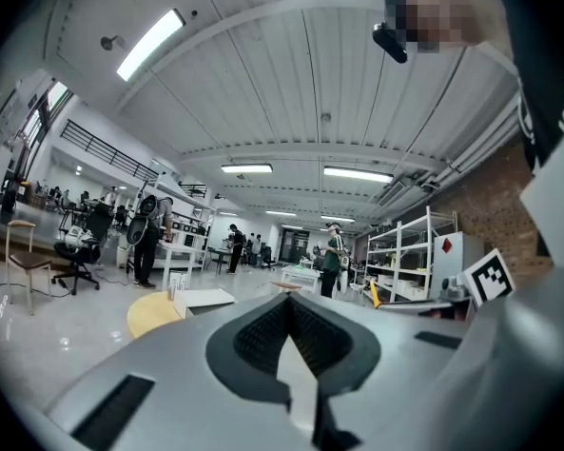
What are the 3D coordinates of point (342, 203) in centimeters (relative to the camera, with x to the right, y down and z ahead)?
(199.2, -72.8, 444.8)

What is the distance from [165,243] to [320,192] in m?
3.999

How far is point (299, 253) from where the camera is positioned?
17.468 feet

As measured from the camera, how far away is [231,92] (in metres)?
1.474

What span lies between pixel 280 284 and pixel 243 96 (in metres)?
2.571

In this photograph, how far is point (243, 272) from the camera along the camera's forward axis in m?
4.809

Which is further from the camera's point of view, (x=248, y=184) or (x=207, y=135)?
(x=248, y=184)

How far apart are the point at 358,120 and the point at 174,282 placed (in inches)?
102.19

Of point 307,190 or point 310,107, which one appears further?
point 307,190

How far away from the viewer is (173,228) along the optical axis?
2945 millimetres

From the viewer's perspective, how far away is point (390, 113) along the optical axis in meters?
1.314

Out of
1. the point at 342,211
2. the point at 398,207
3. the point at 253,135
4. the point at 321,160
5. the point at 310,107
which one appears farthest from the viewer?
the point at 342,211

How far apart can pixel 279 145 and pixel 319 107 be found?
995mm

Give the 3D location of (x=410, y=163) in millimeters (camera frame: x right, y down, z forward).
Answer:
(2147, -1031, 1797)

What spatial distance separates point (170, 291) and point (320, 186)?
3.852 meters

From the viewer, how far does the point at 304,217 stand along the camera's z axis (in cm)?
518.0

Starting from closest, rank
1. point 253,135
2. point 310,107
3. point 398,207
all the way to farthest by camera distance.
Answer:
point 310,107 < point 253,135 < point 398,207

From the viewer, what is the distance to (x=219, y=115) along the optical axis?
6.236 feet

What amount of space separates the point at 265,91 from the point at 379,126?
164.7 cm

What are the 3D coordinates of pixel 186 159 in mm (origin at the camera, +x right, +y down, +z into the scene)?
(-2380, -1643, 3004)

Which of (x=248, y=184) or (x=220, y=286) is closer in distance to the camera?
(x=220, y=286)

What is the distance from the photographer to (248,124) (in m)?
2.052

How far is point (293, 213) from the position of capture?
16.905 ft
